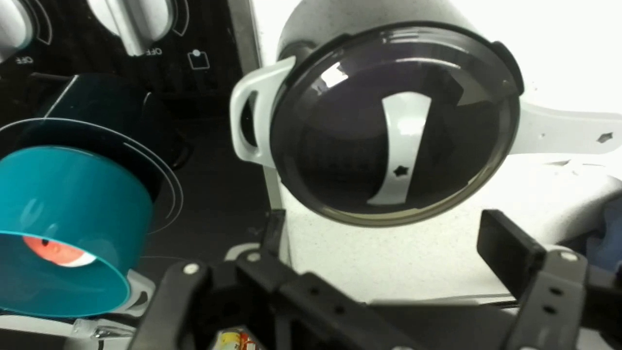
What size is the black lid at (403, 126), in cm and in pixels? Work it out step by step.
Actual size ≈ 10.8 cm
Edge pixels: (271, 126), (516, 126)
Size in the image = 516 - 271 = 245 px
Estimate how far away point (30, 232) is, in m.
0.20
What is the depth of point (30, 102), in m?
0.23
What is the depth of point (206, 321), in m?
0.11
